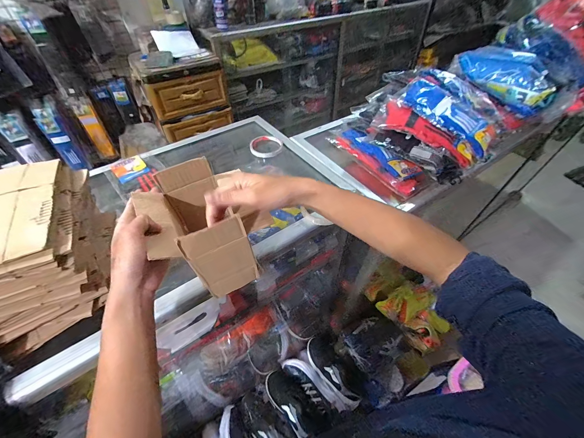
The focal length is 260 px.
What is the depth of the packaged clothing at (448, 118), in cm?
58.3
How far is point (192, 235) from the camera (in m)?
0.312
